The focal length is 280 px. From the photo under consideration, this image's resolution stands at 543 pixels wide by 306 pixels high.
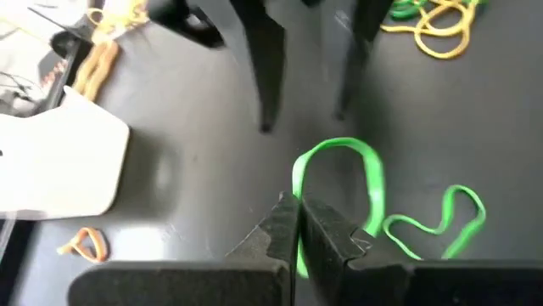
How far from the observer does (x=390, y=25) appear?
245mm

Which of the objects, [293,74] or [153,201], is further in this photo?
[153,201]

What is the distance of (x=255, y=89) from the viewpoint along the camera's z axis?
0.450ft

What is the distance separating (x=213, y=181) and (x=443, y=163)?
0.649ft

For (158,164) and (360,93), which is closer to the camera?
(360,93)

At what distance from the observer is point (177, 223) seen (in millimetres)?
275

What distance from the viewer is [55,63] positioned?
8.659 feet

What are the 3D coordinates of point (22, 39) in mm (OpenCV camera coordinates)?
(-2955, -1361, 3200)

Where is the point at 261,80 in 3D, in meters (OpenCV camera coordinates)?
(-0.006, -0.038, 0.141)

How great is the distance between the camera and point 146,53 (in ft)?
1.358

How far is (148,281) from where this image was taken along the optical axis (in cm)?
3.4

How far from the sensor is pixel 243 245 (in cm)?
6.6

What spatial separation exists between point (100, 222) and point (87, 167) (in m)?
0.072

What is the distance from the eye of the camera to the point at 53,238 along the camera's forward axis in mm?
358

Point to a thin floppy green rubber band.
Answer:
(339, 183)

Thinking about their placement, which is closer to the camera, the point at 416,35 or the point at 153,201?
the point at 416,35

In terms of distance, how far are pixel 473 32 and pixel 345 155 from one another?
13.6cm

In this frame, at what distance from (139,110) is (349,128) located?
0.939 feet
